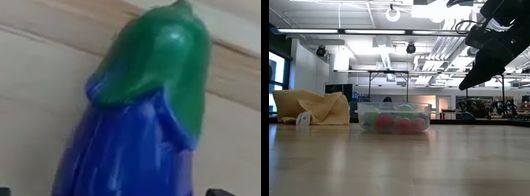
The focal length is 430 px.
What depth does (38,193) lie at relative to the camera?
0.119 metres

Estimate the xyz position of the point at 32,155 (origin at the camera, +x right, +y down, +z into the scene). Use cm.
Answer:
(-2.7, 1.6, 11.6)

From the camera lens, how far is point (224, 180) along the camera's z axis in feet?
0.388

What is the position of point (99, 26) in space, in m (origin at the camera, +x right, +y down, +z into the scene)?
(-0.008, -0.017, 0.108)

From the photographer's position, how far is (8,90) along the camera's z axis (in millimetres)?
111

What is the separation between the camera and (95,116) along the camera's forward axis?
88 mm

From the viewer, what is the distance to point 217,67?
11.1 cm

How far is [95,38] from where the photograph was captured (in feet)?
0.356

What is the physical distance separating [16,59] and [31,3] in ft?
0.047

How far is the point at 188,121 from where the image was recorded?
0.088 m

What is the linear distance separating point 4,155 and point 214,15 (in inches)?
2.55

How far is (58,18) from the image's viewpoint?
0.107 m

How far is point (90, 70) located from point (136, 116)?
0.099ft

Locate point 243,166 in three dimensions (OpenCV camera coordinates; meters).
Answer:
(0.029, 0.018, 0.118)

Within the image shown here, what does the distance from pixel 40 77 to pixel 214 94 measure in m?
0.044

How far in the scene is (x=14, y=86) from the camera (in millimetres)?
111
